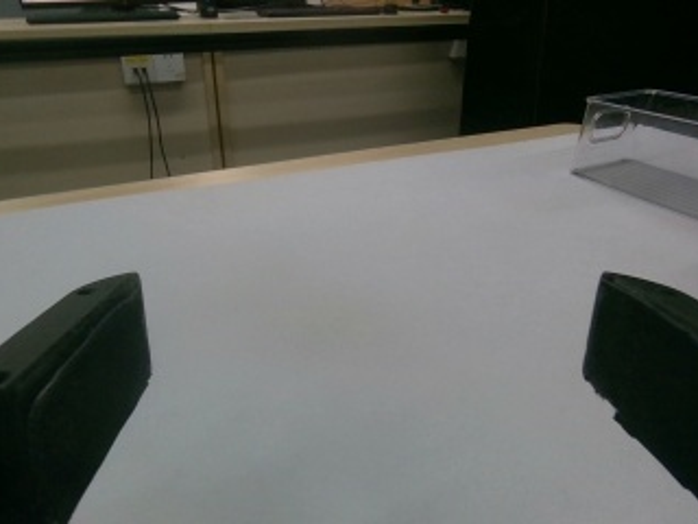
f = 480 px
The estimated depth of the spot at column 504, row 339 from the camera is 264 mm.
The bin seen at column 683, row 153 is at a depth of 395 mm.
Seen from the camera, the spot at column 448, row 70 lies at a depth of 1841 mm.
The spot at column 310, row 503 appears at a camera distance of 177 mm.
